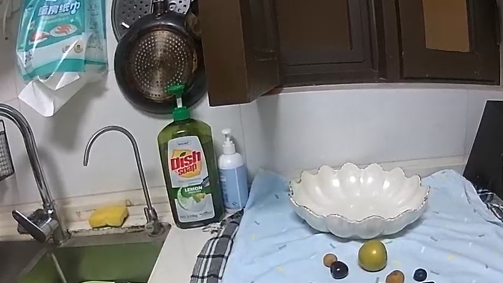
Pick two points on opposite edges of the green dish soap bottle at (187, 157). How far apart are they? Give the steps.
Actual span ≈ 29.7 cm
Edges: (177, 85), (198, 226)
Apparent span = √((198 - 177)² + (226 - 85)²) = 143 px
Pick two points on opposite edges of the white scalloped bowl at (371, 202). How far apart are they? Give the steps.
Actual span ≈ 27.4 cm
Edges: (289, 199), (425, 202)
Apparent span = √((425 - 289)² + (202 - 199)²) = 136 px
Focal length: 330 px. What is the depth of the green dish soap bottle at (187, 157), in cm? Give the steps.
Depth = focal length · actual span / apparent span = 330 · 29.7 / 143 = 68.5 cm
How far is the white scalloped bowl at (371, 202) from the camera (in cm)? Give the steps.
Depth = focal length · actual span / apparent span = 330 · 27.4 / 136 = 66.5 cm
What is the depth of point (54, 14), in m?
0.539
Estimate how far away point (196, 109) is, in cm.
70.6
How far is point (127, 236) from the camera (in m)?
0.699
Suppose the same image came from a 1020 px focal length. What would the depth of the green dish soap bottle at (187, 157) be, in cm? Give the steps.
Depth = focal length · actual span / apparent span = 1020 · 29.7 / 143 = 211.8 cm
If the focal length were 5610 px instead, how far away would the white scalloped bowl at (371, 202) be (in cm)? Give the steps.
Depth = focal length · actual span / apparent span = 5610 · 27.4 / 136 = 1130.2 cm
